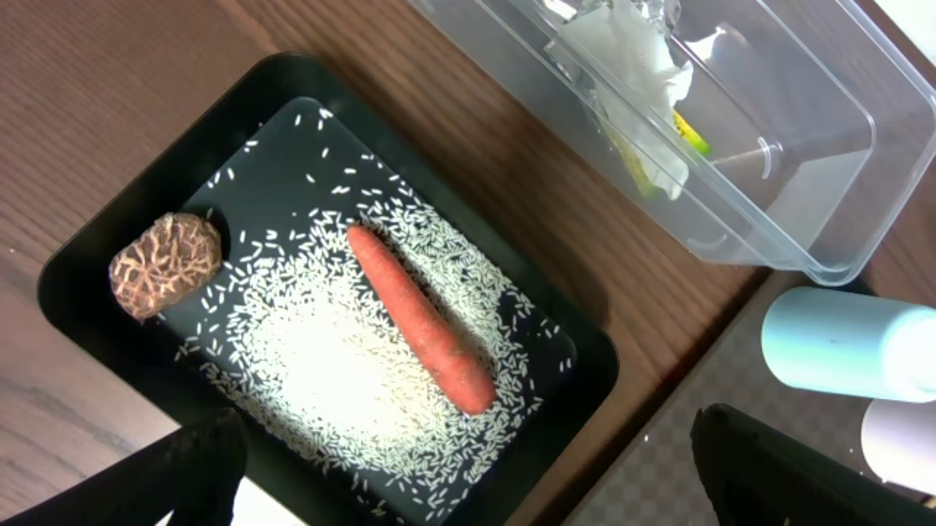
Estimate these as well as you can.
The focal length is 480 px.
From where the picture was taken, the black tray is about 265 mm away.
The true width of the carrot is 22 mm.
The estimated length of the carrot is 134 mm.
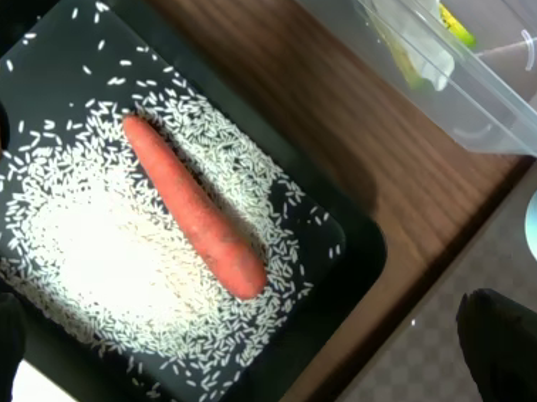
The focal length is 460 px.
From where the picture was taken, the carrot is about 277 mm away.
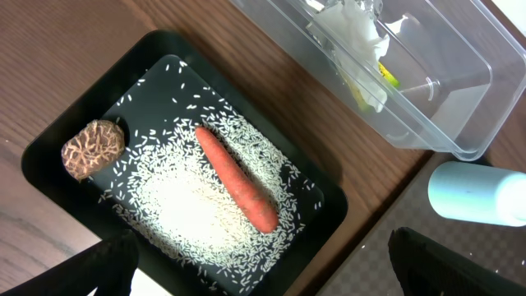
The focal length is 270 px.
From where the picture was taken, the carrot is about 277 mm away.
